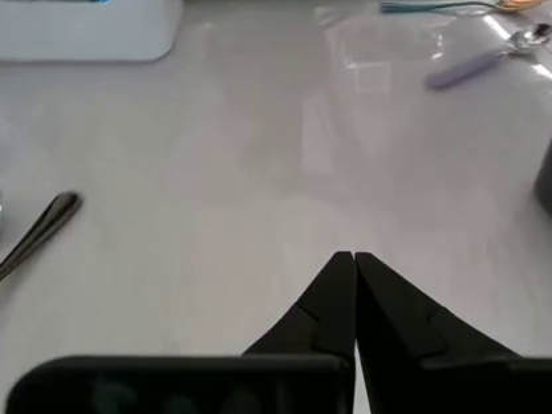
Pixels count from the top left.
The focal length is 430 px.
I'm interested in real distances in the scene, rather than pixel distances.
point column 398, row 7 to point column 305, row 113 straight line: 24cm
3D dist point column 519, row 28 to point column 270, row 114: 32cm
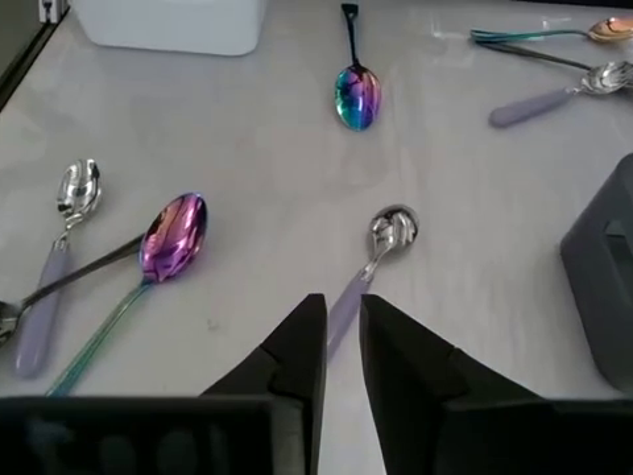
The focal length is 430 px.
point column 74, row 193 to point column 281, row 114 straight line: 19cm
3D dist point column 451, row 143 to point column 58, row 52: 40cm
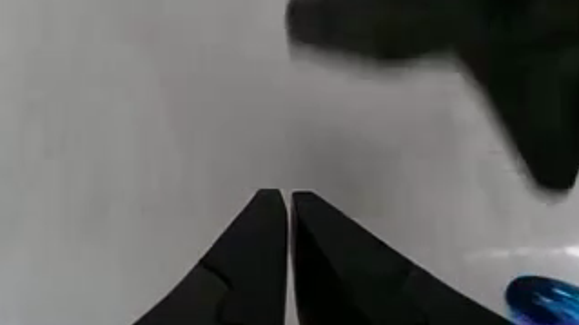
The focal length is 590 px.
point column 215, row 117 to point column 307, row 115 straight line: 4cm
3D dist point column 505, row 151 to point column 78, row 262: 21cm
